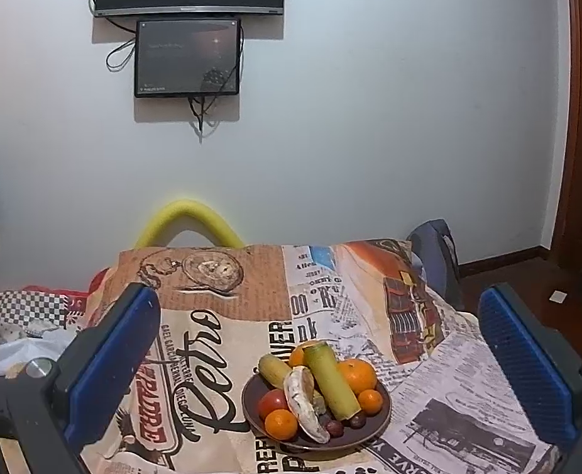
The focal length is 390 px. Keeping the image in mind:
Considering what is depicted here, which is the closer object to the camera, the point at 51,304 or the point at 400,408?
the point at 400,408

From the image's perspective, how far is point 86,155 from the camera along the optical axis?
1.353 m

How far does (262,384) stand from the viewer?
522mm

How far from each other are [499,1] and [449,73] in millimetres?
567

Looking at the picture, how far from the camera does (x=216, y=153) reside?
1486 millimetres

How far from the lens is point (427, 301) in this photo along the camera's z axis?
74.6 cm

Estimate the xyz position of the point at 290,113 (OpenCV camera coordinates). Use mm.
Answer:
(-4, -493, 1501)

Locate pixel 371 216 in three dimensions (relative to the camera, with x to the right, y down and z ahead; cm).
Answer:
(37.1, -9.0, 175.6)

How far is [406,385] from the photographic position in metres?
0.527

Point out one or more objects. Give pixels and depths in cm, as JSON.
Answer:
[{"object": "green cylindrical fruit", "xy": [334, 382], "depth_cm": 47.3}, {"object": "browned banana", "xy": [303, 403], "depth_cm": 42.6}, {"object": "red fruit", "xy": [271, 403], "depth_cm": 44.8}, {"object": "dark brown plate", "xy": [371, 432], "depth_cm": 42.7}]

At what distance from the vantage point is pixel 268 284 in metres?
0.795

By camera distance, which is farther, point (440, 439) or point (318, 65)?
point (318, 65)

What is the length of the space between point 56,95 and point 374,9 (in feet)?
4.516

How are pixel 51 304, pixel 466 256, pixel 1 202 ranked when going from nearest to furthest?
pixel 51 304 → pixel 1 202 → pixel 466 256

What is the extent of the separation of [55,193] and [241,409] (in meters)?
1.312

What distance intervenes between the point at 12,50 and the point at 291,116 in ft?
4.011

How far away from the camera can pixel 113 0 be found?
1113 mm

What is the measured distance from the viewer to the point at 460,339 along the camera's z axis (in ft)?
2.029
